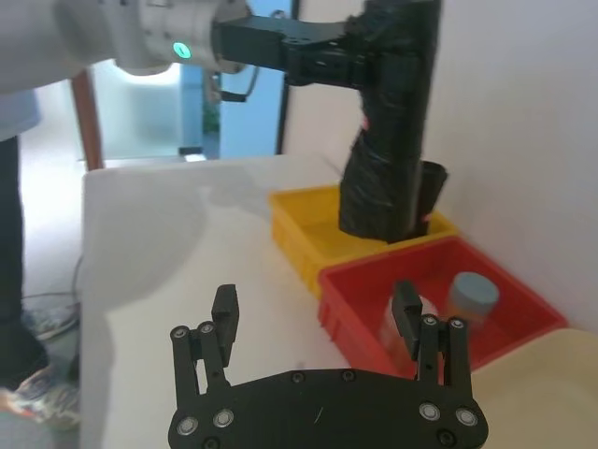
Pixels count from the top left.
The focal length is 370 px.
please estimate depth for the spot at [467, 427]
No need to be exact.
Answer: The camera is separated from the spot at [467, 427] by 0.10 m.
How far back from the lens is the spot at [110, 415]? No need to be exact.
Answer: The picture puts the spot at [110, 415] at a depth of 0.34 m.
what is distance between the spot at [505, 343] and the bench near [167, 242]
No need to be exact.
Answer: Measured in 3D, the distance from the spot at [505, 343] to the bench near [167, 242] is 0.48 m.
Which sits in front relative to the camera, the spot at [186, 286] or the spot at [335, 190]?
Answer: Of the spot at [186, 286] and the spot at [335, 190], the shallower in depth is the spot at [186, 286].
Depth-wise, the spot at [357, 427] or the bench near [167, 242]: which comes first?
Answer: In this photo, of the spot at [357, 427] and the bench near [167, 242], the one closer to the camera is the spot at [357, 427].
